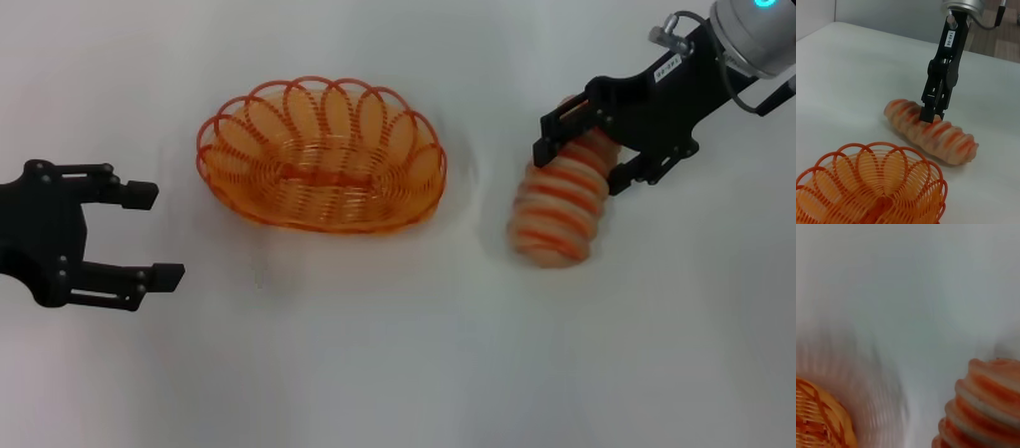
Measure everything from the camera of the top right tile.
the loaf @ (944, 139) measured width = 4.8 cm
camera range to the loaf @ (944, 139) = 42.2 cm
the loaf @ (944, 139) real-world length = 14.3 cm
